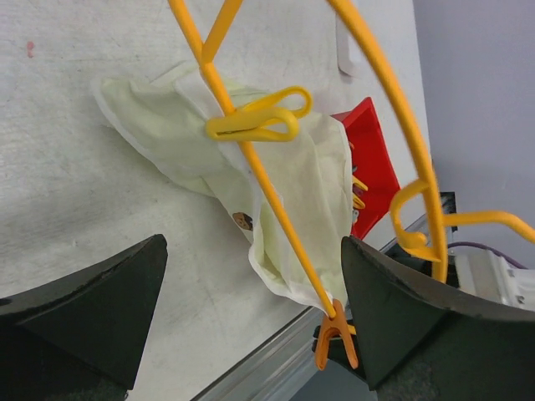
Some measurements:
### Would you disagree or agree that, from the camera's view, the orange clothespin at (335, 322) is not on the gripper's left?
Agree

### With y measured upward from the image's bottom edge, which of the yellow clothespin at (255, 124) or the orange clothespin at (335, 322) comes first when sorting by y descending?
The yellow clothespin

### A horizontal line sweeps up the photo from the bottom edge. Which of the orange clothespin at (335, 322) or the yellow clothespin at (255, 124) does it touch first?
The orange clothespin

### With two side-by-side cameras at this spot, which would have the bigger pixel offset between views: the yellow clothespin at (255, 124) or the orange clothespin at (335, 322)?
The yellow clothespin

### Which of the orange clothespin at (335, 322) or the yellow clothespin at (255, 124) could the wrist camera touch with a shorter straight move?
The yellow clothespin

